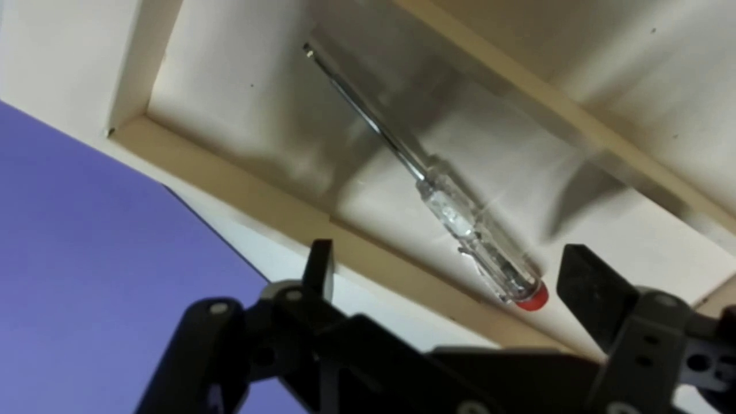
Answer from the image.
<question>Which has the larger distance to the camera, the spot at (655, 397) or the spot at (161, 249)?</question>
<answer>the spot at (161, 249)</answer>
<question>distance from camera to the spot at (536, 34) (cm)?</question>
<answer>14.3 centimeters</answer>
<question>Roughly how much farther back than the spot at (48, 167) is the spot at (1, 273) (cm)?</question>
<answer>2.9 centimeters</answer>
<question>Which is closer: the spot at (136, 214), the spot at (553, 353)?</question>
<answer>the spot at (553, 353)</answer>
